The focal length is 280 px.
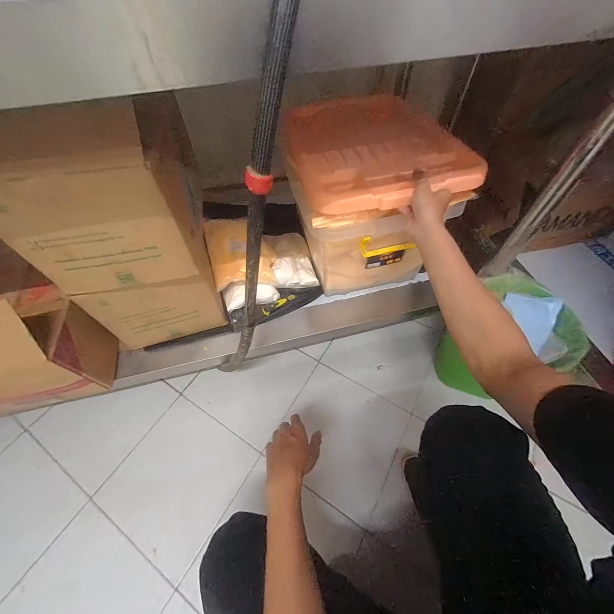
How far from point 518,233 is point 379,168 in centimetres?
35.3

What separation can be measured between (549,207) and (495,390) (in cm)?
42.0

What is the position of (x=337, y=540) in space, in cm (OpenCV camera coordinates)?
(6.8, 51.7, 61.1)

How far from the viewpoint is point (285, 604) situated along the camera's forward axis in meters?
0.328

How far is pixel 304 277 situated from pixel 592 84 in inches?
29.90

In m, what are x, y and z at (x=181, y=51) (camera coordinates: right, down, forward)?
(-0.267, -0.542, 0.588)

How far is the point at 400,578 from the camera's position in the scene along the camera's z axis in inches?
22.14

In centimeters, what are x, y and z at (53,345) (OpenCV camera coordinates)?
(-49.0, 7.4, 53.4)

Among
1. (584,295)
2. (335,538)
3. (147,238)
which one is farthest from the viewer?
(584,295)

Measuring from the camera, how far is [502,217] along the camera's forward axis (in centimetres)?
84.6

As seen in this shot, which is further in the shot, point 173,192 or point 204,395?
point 204,395

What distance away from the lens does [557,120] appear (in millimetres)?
671

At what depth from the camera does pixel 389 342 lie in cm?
90.8

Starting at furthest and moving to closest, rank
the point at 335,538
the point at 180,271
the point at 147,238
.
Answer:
1. the point at 335,538
2. the point at 180,271
3. the point at 147,238

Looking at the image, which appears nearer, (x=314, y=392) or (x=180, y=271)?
(x=180, y=271)

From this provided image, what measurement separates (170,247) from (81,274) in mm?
164

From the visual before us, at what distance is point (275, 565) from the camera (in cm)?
35.1

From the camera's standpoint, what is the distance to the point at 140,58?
0.546 m

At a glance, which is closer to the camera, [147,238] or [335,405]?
[147,238]

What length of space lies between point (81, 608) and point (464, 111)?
1.620 meters

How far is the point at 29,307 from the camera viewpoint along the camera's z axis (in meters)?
0.578

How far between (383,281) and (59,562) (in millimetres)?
1045

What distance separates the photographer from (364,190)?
558mm
